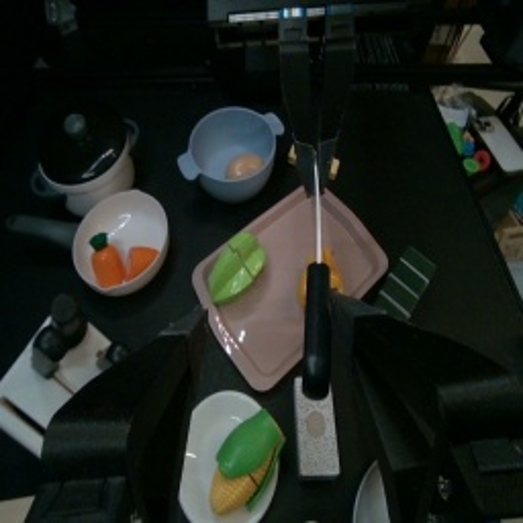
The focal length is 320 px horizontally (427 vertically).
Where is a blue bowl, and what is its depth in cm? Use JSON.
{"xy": [235, 148], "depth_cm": 47.3}
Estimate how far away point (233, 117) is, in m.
0.461
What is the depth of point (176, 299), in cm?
37.6
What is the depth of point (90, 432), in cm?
7.0
